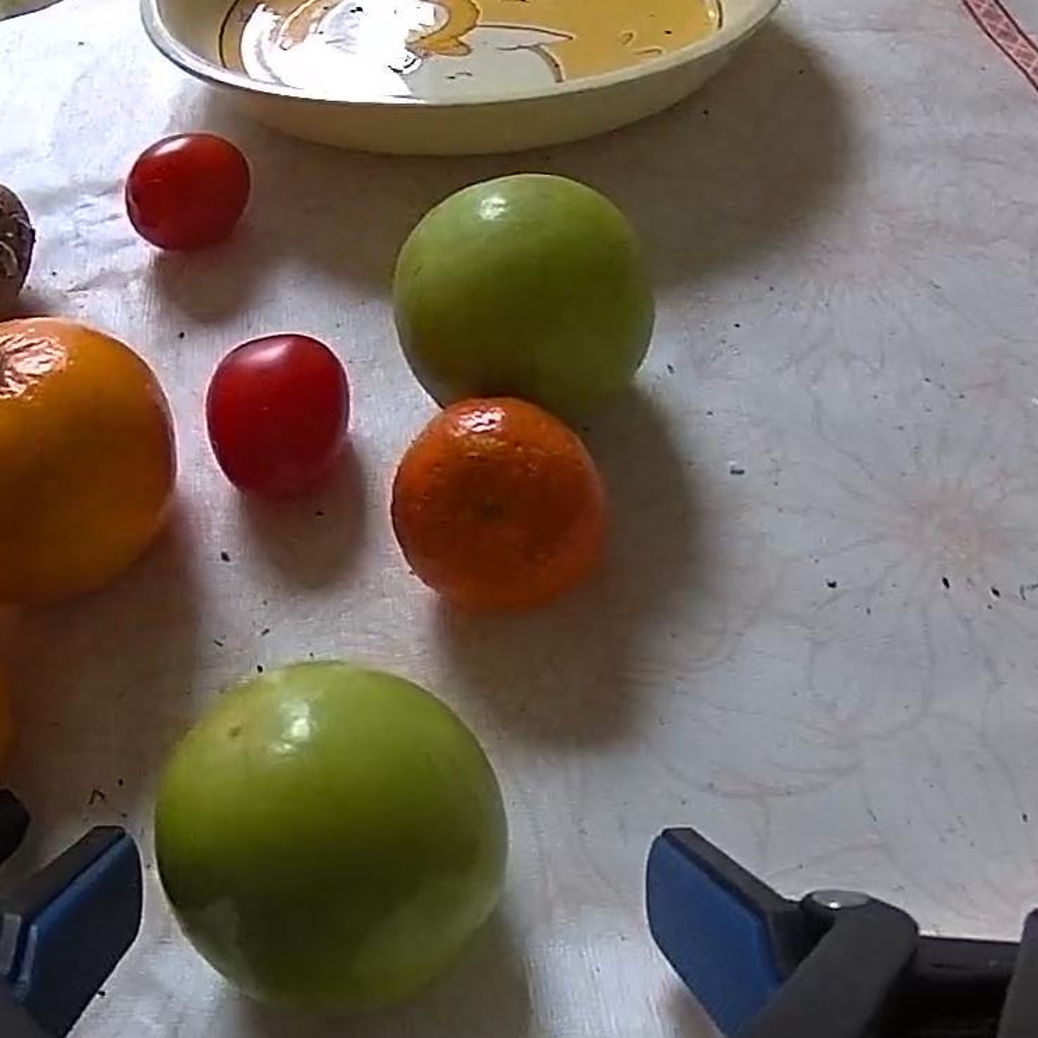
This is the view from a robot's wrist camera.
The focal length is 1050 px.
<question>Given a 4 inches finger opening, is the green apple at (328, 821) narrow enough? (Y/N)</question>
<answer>Y</answer>
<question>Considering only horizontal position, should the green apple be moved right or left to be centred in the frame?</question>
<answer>right</answer>
